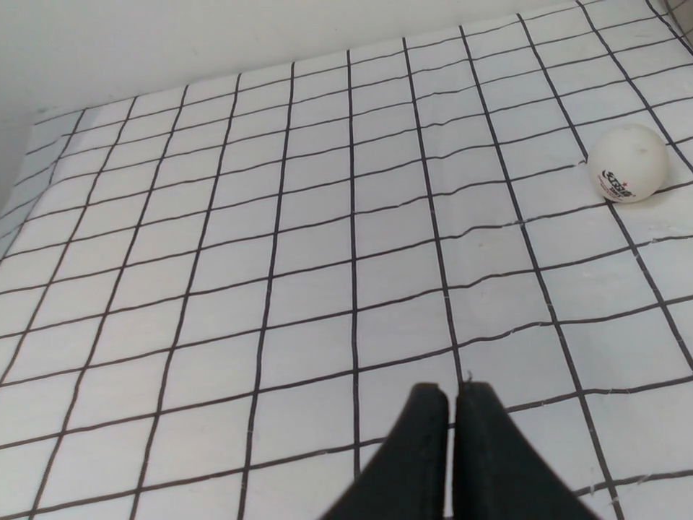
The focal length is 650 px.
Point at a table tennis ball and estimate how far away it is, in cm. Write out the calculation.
Location: (627, 157)
Edge pixels: (590, 176), (666, 151)
Apparent span = √((666 - 590)² + (176 - 151)²) = 80 px
True span ≈ 3.8 cm
Depth = focal length · true span / apparent span = 650 · 3.8 / 80 = 30.9 cm
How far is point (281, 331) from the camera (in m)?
0.320
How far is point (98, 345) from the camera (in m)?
0.336
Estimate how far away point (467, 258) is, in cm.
33.4
